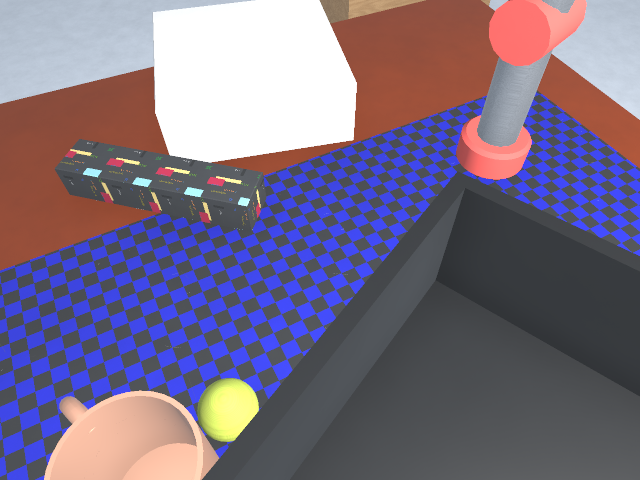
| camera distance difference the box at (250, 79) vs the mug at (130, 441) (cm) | 18 |
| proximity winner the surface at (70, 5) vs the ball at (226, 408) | ball at (226, 408) |
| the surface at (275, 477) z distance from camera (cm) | 30 |
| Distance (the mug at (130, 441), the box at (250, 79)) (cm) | 35 |
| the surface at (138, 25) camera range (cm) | 201 |
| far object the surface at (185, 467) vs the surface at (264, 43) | surface at (264, 43) |
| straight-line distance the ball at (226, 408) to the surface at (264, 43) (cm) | 39 |
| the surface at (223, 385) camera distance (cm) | 34 |
